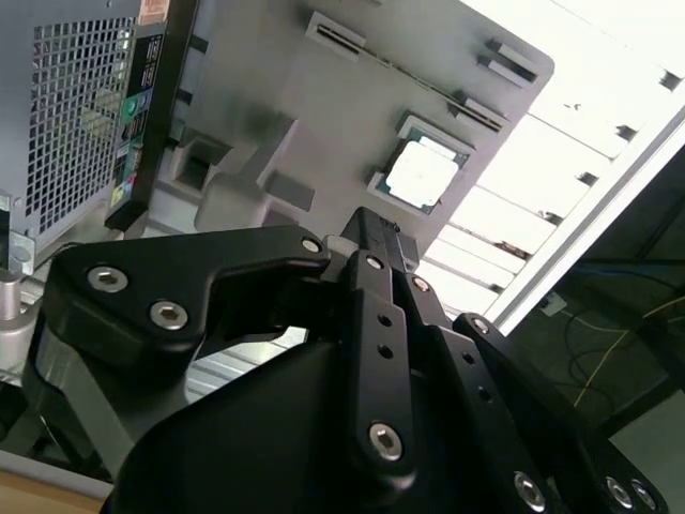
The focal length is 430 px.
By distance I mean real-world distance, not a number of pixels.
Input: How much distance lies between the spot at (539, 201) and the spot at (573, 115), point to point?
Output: 6.9 centimeters.
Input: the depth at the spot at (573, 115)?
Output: 30.6 centimeters.
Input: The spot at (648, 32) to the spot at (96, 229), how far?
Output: 39.9 centimeters.
